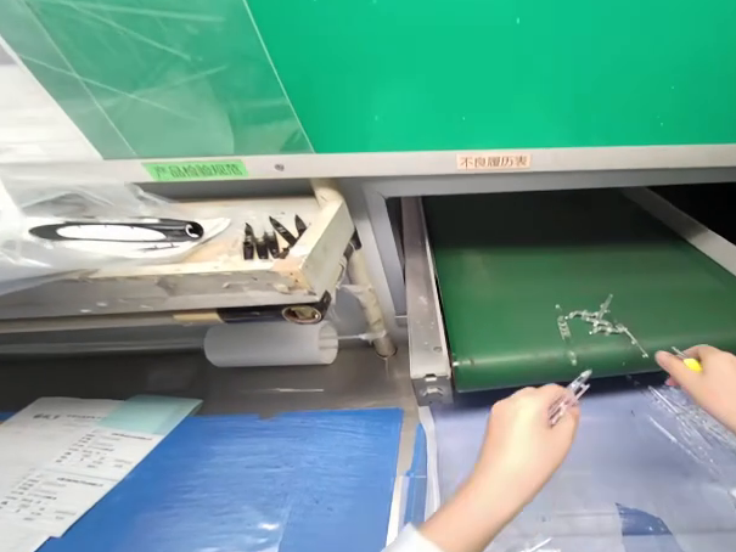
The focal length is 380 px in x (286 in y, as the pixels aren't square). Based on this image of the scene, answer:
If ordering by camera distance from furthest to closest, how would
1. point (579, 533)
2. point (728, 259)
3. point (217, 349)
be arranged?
point (217, 349)
point (728, 259)
point (579, 533)

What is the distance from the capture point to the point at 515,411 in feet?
0.803

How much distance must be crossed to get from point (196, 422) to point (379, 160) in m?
0.517

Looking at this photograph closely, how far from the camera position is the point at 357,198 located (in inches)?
19.61

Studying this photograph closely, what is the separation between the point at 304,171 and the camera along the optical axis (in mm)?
411

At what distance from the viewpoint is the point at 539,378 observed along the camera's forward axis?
370 mm

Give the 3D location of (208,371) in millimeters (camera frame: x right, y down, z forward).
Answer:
(-251, 211, 695)

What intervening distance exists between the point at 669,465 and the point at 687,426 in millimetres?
78

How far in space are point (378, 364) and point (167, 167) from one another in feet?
1.341

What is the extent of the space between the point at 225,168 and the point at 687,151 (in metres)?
0.438

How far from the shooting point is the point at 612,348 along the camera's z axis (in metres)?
0.364

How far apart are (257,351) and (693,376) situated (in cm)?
56.6

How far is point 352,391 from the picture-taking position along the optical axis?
1.870 ft

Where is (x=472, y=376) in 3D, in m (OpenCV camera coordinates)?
(0.110, 0.143, 0.389)

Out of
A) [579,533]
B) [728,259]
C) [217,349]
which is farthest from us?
[217,349]

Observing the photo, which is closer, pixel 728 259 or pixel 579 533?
pixel 579 533

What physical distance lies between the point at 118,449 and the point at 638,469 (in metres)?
0.649

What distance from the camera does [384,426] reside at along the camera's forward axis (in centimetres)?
48.7

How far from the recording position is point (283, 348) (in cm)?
61.2

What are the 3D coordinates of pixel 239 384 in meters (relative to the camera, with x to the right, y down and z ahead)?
(-0.192, 0.225, 0.643)

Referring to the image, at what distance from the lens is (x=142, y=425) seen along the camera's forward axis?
59.2 cm
